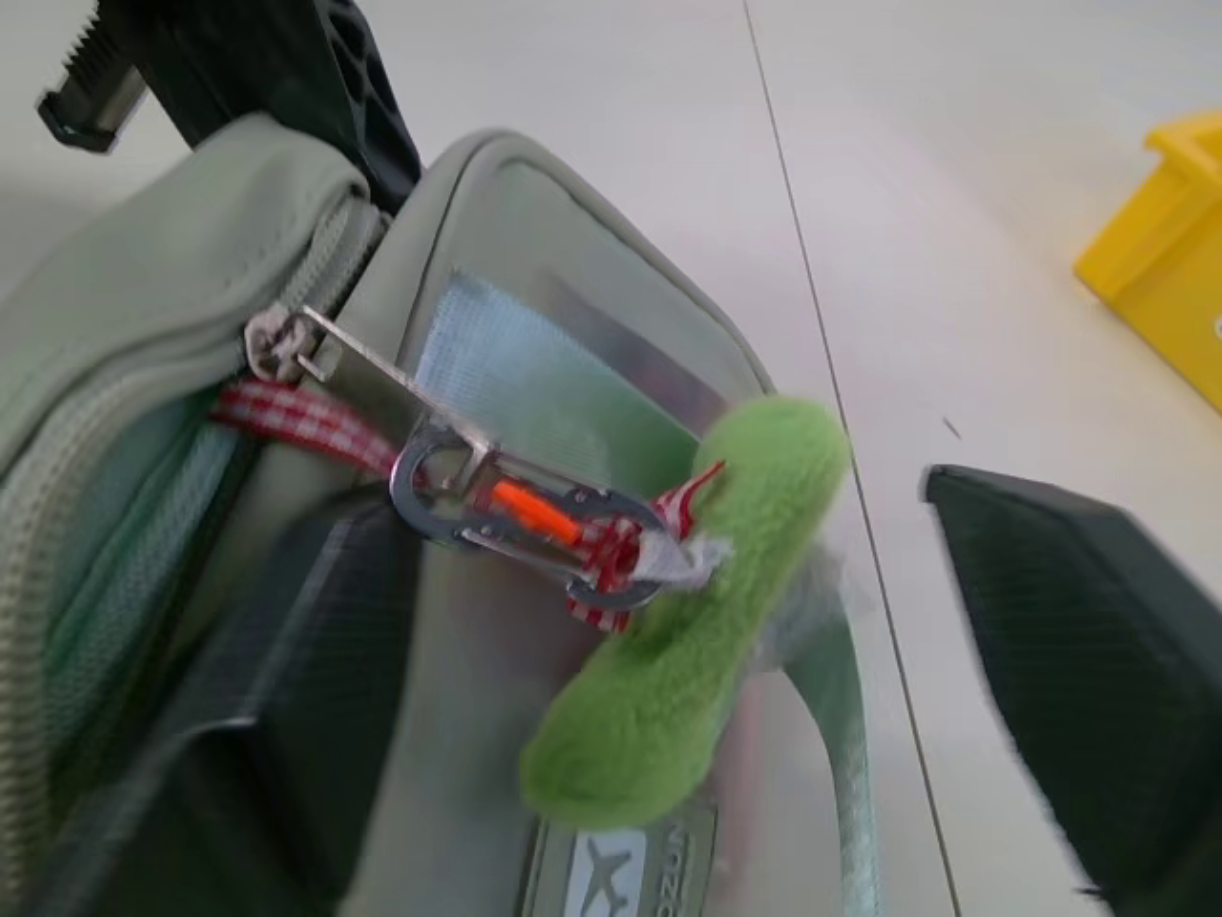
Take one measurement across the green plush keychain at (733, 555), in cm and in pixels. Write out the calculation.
Real span ≈ 6.8 cm
Opposite edges: (576, 828), (821, 405)
Span in the image = √((821 − 576)² + (828 − 405)²) = 489 px
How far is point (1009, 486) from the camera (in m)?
0.086
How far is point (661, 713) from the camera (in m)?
0.095
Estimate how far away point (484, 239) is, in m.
0.122
